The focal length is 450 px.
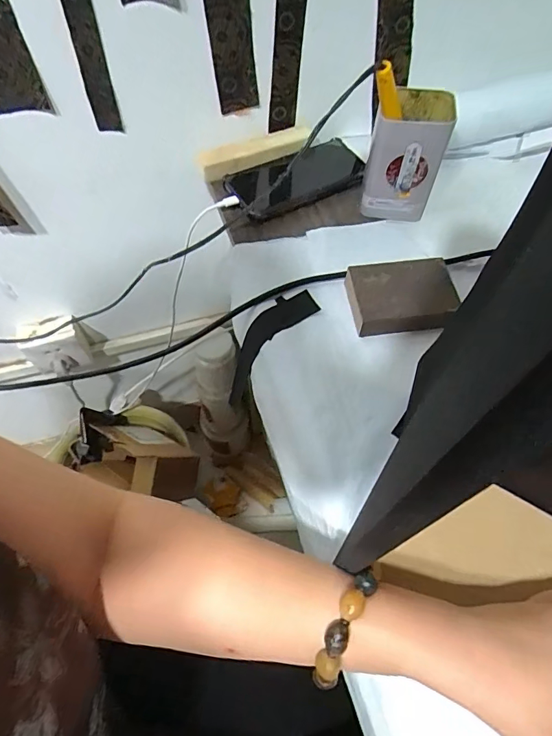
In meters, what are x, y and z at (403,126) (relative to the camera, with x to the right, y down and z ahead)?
(0.119, -0.225, 0.415)

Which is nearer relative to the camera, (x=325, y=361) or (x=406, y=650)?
(x=406, y=650)

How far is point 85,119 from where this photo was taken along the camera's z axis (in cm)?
48.4

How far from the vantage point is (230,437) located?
40.35 inches

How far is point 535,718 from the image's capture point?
0.728ft

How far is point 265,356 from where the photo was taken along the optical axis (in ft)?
1.428

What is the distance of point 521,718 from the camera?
223 mm

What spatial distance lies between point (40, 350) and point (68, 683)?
1.923ft

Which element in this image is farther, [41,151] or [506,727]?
[41,151]

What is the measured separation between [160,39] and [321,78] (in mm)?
307

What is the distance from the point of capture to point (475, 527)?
1.072ft

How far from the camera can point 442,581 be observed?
31.1 cm

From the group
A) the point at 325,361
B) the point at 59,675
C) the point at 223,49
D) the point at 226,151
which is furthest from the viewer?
the point at 226,151

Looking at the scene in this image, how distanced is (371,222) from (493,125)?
0.216 meters

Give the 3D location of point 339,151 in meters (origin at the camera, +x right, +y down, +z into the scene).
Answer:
(0.079, -0.268, 0.551)

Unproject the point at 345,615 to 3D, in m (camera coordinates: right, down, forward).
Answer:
(0.037, 0.134, 0.242)

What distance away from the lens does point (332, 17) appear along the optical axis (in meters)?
0.475

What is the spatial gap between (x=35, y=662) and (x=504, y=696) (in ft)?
0.745

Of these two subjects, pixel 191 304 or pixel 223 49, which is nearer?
pixel 223 49

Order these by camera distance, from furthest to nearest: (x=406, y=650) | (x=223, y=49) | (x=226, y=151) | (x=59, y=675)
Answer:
(x=226, y=151) → (x=223, y=49) → (x=406, y=650) → (x=59, y=675)

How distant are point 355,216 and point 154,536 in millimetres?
402

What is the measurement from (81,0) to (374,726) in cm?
64.3

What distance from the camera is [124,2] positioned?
1.339 ft
